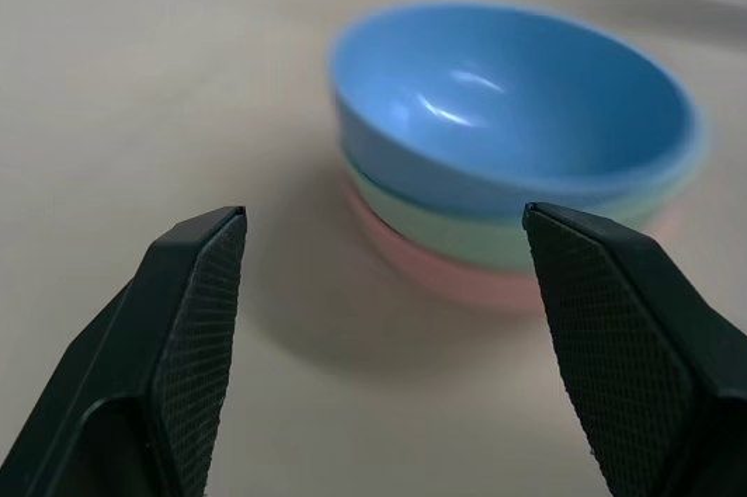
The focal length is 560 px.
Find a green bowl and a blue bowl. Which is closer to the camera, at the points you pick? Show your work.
Green bowl: pixel (421, 228), depth ~ 19.6 cm
Blue bowl: pixel (480, 108), depth ~ 26.9 cm
Comparison: 19.6 < 26.9
Answer: green bowl
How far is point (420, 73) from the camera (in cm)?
26.4
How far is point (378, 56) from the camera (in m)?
0.250
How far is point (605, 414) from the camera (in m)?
0.073
